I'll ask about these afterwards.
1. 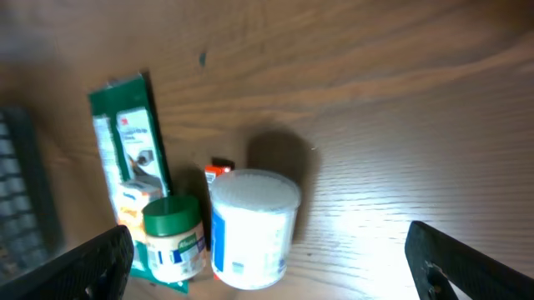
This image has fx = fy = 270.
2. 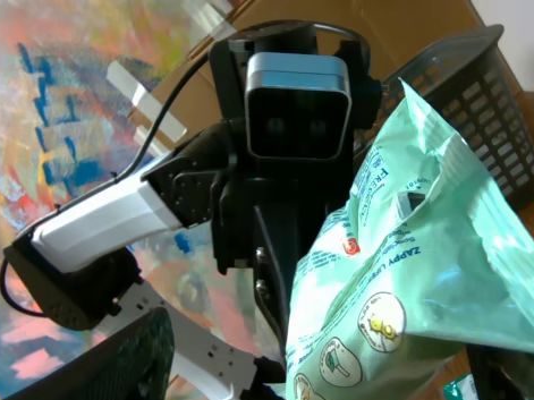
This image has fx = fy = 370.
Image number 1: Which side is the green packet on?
Left.
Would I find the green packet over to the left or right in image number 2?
Right.
